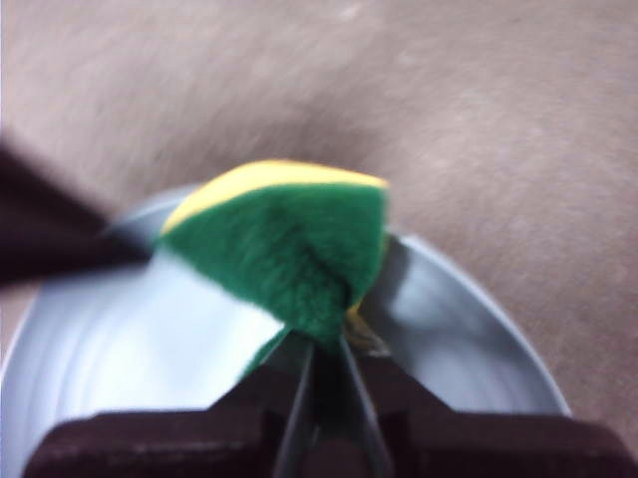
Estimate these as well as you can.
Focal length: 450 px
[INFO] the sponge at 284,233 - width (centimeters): 5.6
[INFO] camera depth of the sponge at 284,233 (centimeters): 12.1
